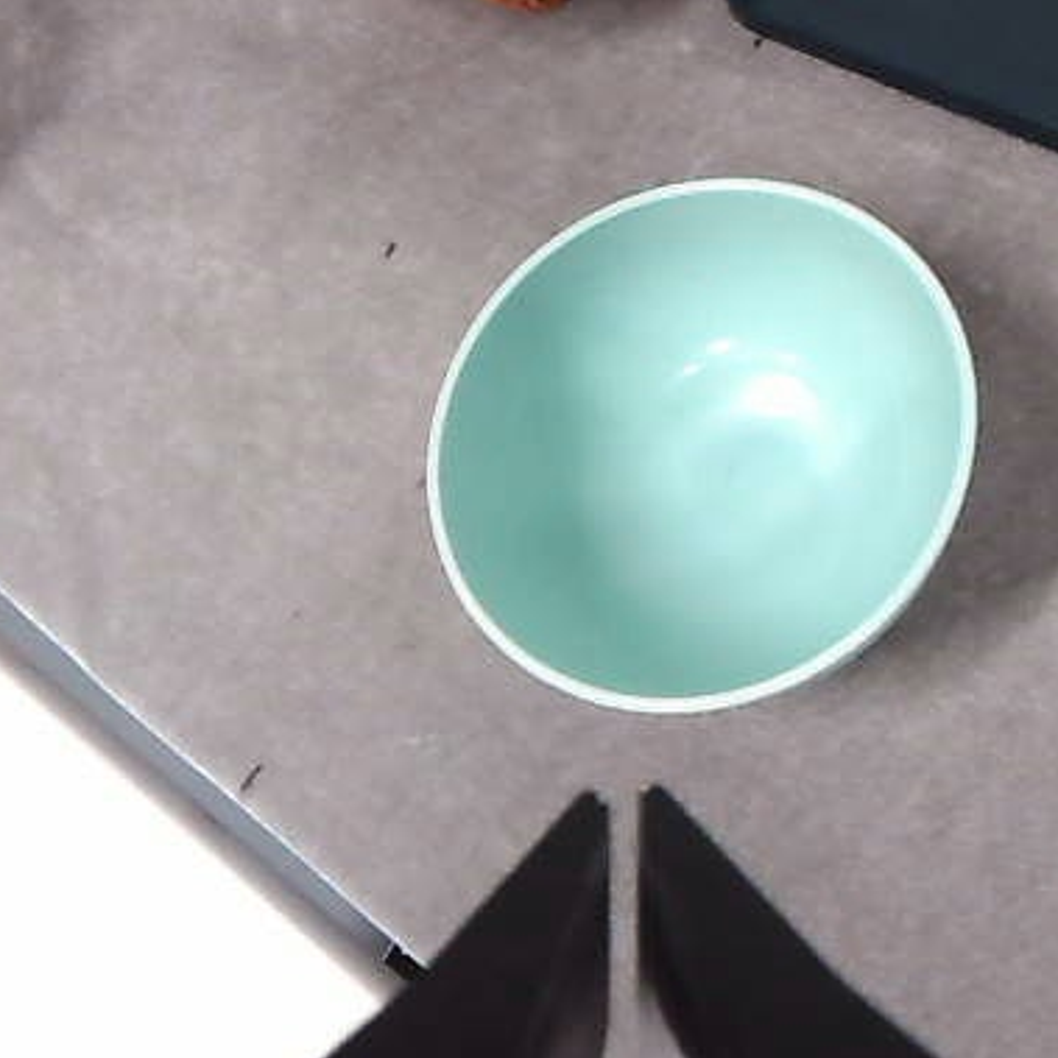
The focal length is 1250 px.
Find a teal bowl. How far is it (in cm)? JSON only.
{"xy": [702, 442], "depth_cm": 32.1}
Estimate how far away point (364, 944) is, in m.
0.318
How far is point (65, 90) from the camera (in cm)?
44.5
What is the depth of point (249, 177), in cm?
40.4
